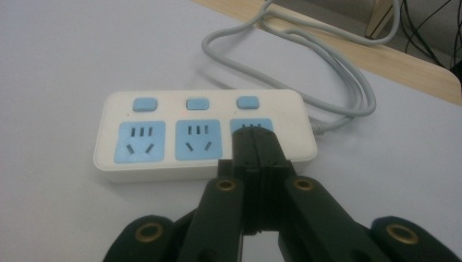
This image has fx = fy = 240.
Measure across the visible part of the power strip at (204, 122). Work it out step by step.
Physical span ≈ 7.3 cm
Endpoints: (203, 91), (206, 177)
Span in the image = √((206 - 203)² + (177 - 91)²) = 86 px
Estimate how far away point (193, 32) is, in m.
0.285
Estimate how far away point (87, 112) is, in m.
0.215
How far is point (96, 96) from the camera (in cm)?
22.5
